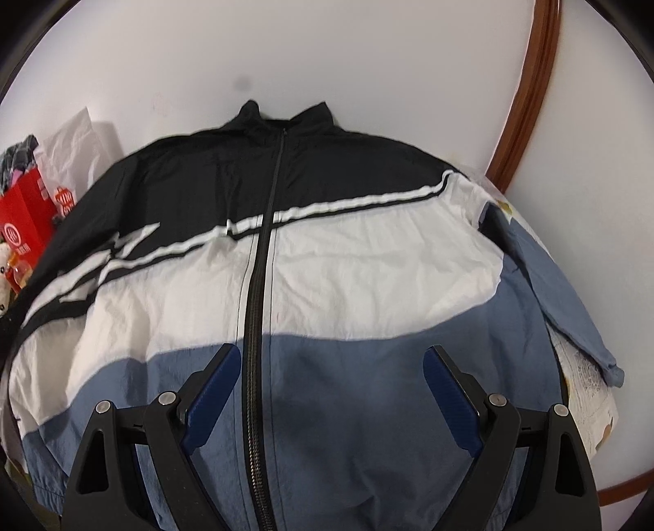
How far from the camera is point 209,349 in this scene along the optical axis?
15.9 centimetres

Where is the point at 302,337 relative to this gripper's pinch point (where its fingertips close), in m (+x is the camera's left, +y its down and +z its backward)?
(0.022, 0.006, -0.049)

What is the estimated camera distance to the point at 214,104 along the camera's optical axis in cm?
41.9

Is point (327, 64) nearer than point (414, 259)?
No

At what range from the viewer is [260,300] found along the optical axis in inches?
7.49

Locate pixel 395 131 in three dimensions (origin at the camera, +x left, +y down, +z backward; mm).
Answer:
(-153, -349, -518)

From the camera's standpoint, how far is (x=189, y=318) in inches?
6.92

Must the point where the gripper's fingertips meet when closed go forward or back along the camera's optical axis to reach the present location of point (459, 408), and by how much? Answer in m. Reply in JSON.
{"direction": "back", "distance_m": 0.058}

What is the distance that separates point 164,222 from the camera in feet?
0.837

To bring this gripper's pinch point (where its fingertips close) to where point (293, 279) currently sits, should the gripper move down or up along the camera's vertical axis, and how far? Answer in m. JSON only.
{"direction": "up", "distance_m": 0.035}

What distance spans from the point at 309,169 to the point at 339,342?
0.962ft

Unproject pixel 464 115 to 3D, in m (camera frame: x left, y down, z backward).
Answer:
(-0.328, -0.400, -0.463)

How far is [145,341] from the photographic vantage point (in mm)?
157

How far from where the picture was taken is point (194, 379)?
78 mm

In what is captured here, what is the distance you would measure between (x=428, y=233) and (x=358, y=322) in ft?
0.569

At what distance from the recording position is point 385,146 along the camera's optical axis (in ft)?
1.542

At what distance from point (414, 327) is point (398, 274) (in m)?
0.059

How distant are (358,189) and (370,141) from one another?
201 millimetres

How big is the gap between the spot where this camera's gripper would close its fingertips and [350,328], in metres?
0.071

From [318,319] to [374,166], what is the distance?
1.075ft

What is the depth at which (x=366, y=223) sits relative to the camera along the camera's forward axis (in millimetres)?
301

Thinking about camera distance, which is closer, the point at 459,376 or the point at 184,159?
the point at 459,376

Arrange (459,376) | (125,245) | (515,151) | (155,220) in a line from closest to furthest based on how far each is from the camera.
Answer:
(459,376) < (125,245) < (155,220) < (515,151)

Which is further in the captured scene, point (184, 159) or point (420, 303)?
point (184, 159)

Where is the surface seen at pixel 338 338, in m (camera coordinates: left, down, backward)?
(-0.006, 0.046, -0.189)

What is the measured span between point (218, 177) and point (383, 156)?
12.07 inches

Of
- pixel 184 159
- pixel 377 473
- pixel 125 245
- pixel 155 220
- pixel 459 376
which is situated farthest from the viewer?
pixel 184 159
